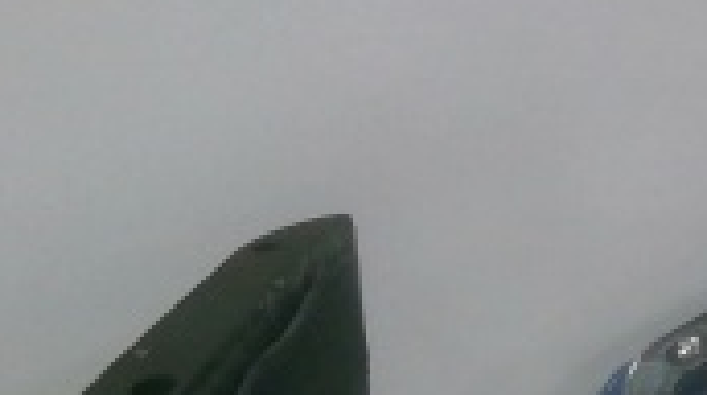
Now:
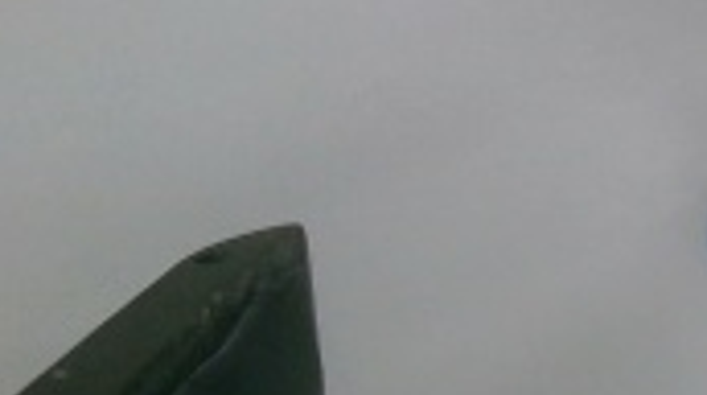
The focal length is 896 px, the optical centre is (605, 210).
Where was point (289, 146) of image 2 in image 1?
[18, 364]
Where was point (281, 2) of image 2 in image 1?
[36, 154]
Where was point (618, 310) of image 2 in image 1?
out of view
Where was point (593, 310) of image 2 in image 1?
out of view
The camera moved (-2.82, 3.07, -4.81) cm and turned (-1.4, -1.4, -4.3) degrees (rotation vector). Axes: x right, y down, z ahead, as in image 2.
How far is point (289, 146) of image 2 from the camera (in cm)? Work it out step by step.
Same point in image 1: (18, 364)
Lens distortion: small
Without the rotation = (18, 364) rotated by (1.4, 1.4, 4.3) degrees = (42, 297)
Shift in x = 42 − 289 = -247 px
Pixels from centre = 42 − 605 = -563 px
Depth = (focal length × move right − pixels from centre × move ahead) ÷ shift = (896 × (-2.82) − (-563) × (-4.81)) ÷ (-247) = (-2526.72 − 2708.03) ÷ (-247) = -5234.75 ÷ (-247) = 21.2 cm
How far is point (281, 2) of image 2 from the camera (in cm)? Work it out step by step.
Same point in image 1: (36, 154)
Lens distortion: small
Without the rotation = (36, 154) rotated by (1.4, 1.4, 4.3) degrees = (71, 92)
Shift in x = 71 − 281 = -210 px
Pixels from centre = 71 − 605 = -534 px
Depth = (focal length × move right − pixels from centre × move ahead) ÷ shift = (896 × (-2.82) − (-534) × (-4.81)) ÷ (-210) = (-2526.72 − 2568.54) ÷ (-210) = -5095.26 ÷ (-210) = 24.3 cm
